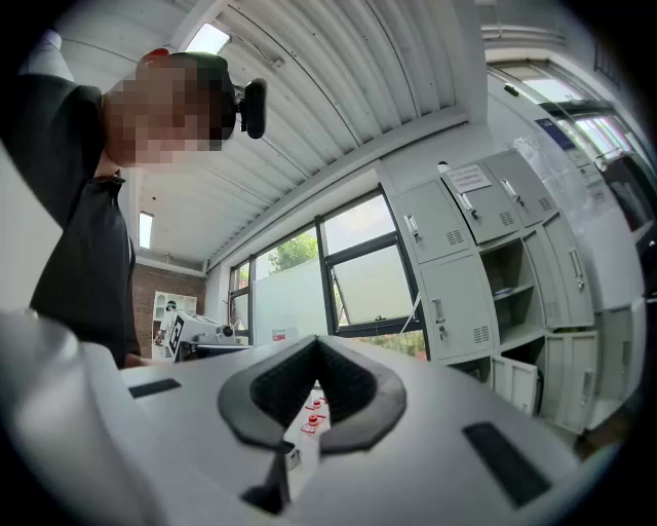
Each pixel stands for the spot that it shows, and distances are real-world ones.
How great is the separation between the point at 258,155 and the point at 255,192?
1.915 feet

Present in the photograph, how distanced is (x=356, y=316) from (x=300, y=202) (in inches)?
63.77

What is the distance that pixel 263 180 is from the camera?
1794 mm

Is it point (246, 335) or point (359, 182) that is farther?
point (246, 335)

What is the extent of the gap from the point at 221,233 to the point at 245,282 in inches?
42.68

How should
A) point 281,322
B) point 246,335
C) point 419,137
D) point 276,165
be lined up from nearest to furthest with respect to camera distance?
point 419,137 → point 276,165 → point 281,322 → point 246,335

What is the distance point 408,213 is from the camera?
0.772 metres

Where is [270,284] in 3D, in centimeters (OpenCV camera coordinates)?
(-87.0, 34.2, 253.8)

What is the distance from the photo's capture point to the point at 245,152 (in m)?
1.390

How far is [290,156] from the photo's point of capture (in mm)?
1560

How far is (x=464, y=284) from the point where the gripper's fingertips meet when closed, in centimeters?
78.0

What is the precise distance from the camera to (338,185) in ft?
5.648

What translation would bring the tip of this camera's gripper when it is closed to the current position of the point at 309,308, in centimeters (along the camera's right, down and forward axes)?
(-15.9, 52.7, 185.6)

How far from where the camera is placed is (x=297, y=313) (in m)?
2.065

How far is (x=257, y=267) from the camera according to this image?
9.634ft

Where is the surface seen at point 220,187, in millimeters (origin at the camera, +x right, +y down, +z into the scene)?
(-1355, -1013, 1739)

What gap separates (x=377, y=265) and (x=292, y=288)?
123.7 centimetres

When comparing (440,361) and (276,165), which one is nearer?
(440,361)

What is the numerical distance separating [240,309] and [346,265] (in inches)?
96.46

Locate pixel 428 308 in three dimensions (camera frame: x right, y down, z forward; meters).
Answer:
(0.489, 0.207, 0.623)

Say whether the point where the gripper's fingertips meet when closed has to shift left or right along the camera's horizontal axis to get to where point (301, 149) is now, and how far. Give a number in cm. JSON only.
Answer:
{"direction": "left", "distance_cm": 22.6}

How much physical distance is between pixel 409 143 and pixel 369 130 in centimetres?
44.7

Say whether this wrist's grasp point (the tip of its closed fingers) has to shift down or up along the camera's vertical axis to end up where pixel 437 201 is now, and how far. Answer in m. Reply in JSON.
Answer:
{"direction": "up", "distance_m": 0.380}

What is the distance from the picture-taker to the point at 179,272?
3074 millimetres

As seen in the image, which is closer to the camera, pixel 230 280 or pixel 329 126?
pixel 329 126

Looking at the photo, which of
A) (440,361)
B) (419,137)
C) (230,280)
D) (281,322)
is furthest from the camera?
(230,280)

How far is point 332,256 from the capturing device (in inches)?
74.05
